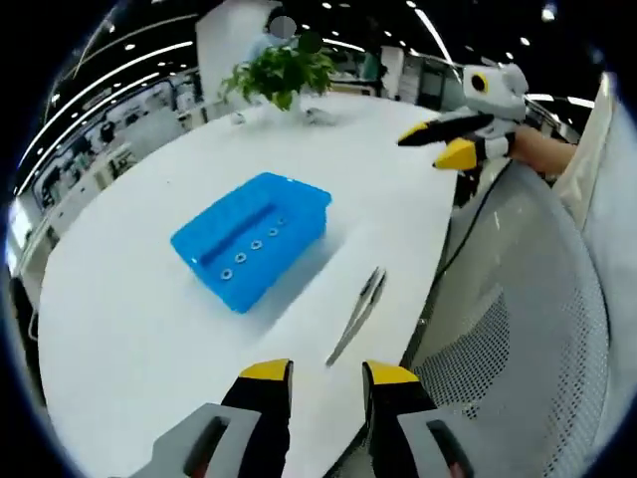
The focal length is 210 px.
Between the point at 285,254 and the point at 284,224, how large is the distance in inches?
3.02

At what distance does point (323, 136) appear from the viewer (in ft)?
1.708

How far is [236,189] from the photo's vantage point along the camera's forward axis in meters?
0.246

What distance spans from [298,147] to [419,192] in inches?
12.24

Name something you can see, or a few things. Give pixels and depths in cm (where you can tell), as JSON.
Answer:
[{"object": "white table", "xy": [128, 330]}, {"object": "blue container", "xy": [253, 236], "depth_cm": 26.5}, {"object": "grey mesh chair", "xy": [518, 338]}]

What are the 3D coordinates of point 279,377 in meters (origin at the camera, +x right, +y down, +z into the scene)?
(-0.024, 0.056, 0.086)

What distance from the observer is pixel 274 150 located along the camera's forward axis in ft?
1.500

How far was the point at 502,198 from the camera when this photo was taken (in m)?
0.222

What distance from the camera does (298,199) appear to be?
0.272 metres

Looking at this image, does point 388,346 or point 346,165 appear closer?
point 388,346

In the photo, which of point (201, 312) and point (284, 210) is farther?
point (284, 210)

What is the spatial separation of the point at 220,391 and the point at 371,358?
147 mm

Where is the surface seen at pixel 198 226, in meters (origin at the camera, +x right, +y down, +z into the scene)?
(-0.159, -0.039, 0.217)

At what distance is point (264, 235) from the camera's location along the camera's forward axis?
0.875 ft

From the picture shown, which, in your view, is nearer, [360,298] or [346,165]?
[360,298]

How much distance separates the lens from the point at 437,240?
0.274 meters

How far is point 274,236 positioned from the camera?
26.4cm

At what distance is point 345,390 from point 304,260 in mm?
151
